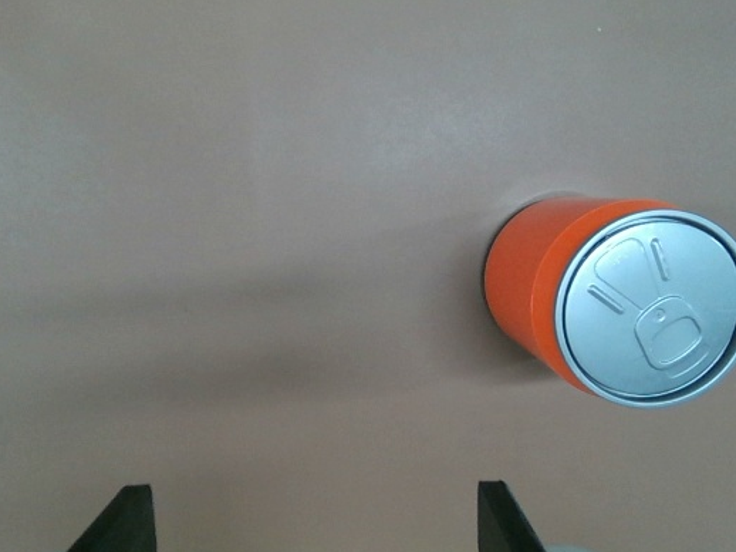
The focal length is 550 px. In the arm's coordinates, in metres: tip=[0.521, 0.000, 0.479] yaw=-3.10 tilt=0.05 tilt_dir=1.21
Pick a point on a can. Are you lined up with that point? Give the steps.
Can: at (628, 293)
Going straight down, the gripper lands at: (346, 276)
Offset right in the picture: about 0.232 m
Offset up in the picture: about 0.007 m, ignoring height (the point only appears below the landing spot because of the viewpoint)
Picture right, in the arm's axes = (cos(yaw), sin(yaw)) = (cos(-3.10), sin(-3.10)) = (-0.999, -0.042)
Picture up, in the arm's axes = (-sin(yaw), cos(yaw)) = (0.042, -0.999)
Move = offset right * picture right + offset up * picture up = 0.232 * (-0.999, -0.042) + 0.007 * (0.042, -0.999) = (-0.231, -0.017) m
Target = tip + move = (0.521, 0.000) + (-0.231, -0.017) = (0.290, -0.017) m
Distance to move = sqrt((-0.231)^2 + (-0.017)^2) = 0.232 m
Lined up (within 0.02 m)? 0.232 >= 0.02, so no
